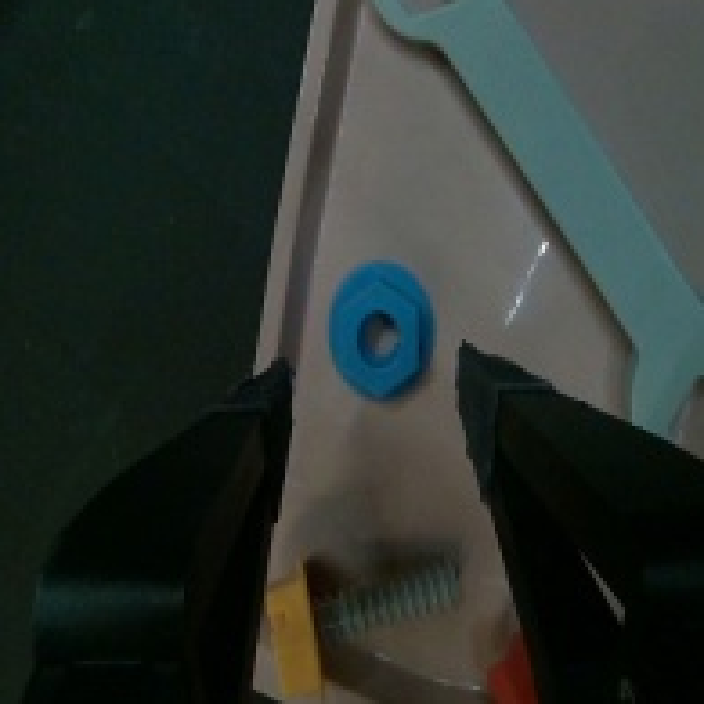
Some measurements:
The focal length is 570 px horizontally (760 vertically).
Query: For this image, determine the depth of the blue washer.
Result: 7.4 in
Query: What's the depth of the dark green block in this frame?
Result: There isn't a dark green block in this view.
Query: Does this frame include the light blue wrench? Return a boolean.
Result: true
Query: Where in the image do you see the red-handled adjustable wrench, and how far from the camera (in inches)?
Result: I don't see the red-handled adjustable wrench anywhere in the frame.
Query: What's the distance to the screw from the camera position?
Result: 7.5 in
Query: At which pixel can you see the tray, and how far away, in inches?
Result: [655, 74], 6.9 in
